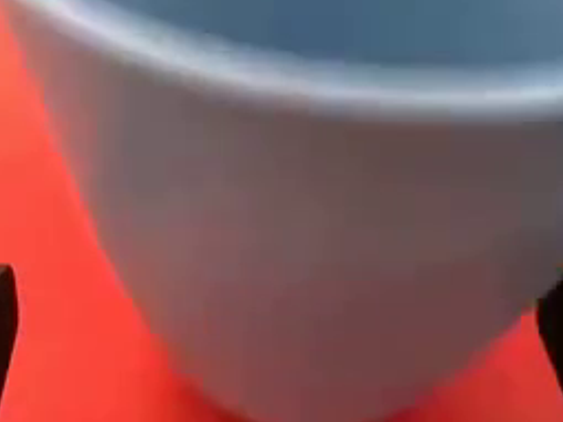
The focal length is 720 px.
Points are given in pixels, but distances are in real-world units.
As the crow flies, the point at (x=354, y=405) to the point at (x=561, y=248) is 1.9 in.
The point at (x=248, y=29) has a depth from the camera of 4.9 in.
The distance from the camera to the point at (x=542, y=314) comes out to 4.5 in.
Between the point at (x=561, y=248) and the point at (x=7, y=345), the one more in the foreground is the point at (x=561, y=248).
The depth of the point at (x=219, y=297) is 3.2 in.
